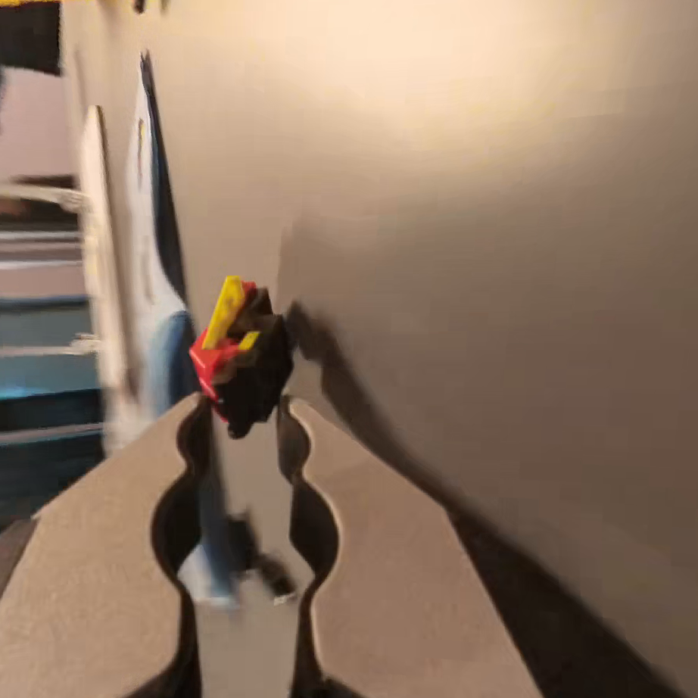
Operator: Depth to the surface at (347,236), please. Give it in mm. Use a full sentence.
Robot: The surface at (347,236) appears at a camera distance of 137 millimetres.
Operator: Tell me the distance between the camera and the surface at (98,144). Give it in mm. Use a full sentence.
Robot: From the look of it, the surface at (98,144) is 467 millimetres from the camera.
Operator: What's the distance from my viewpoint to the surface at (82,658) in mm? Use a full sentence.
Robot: The surface at (82,658) lies at roughly 63 millimetres from the camera.
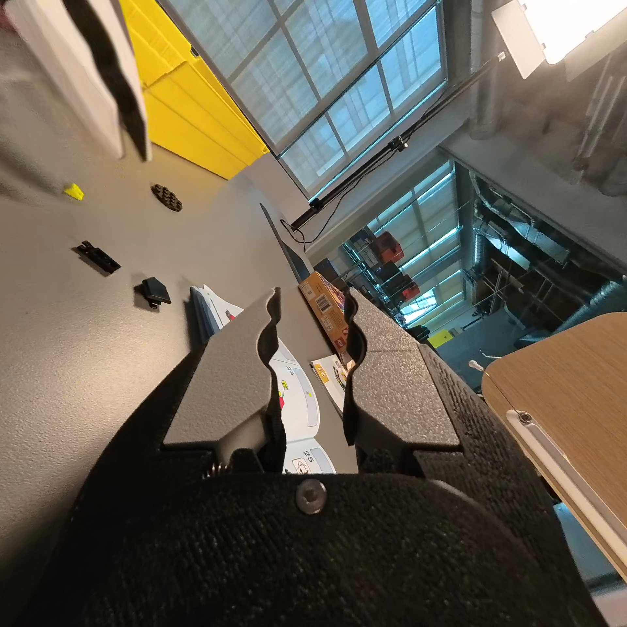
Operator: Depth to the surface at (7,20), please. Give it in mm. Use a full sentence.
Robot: The surface at (7,20) appears at a camera distance of 123 millimetres.
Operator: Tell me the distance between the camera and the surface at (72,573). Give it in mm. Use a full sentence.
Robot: From the look of it, the surface at (72,573) is 44 millimetres from the camera.
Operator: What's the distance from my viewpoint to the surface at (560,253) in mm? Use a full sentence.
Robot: The surface at (560,253) lies at roughly 3031 millimetres from the camera.
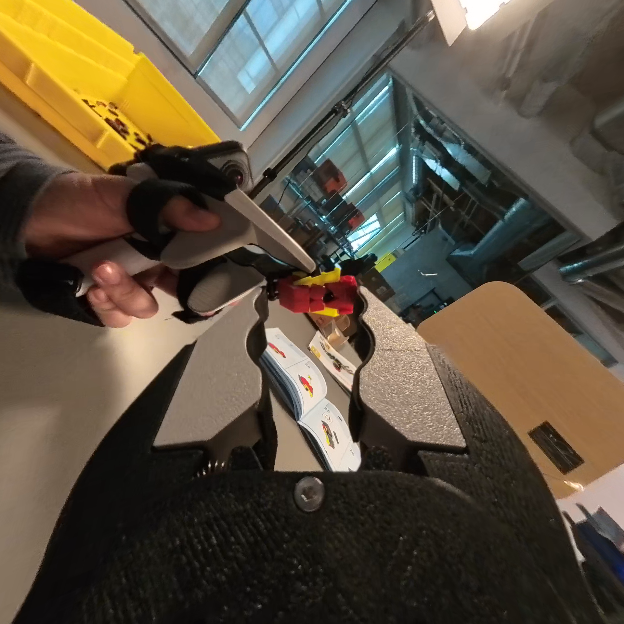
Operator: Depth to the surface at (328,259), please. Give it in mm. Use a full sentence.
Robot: The surface at (328,259) appears at a camera distance of 4767 millimetres.
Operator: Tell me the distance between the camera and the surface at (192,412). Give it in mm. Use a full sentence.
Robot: From the look of it, the surface at (192,412) is 70 millimetres from the camera.
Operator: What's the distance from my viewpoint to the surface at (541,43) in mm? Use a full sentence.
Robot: The surface at (541,43) lies at roughly 1854 millimetres from the camera.
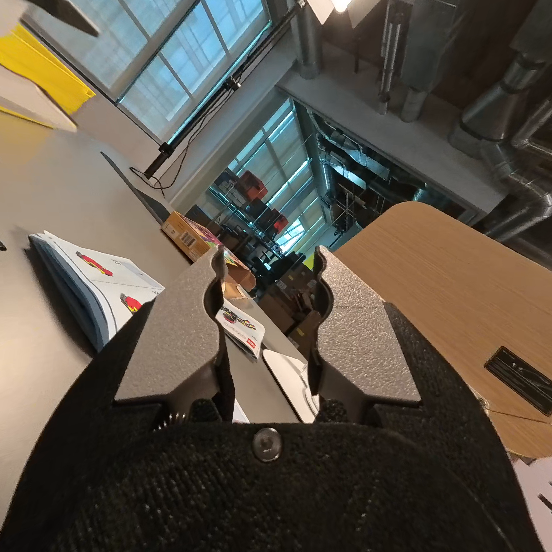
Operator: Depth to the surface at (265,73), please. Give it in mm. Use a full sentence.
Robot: The surface at (265,73) appears at a camera distance of 3177 millimetres.
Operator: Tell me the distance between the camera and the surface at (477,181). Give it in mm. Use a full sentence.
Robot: From the look of it, the surface at (477,181) is 2460 millimetres from the camera.
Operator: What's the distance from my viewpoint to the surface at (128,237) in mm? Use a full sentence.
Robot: The surface at (128,237) lies at roughly 349 millimetres from the camera.
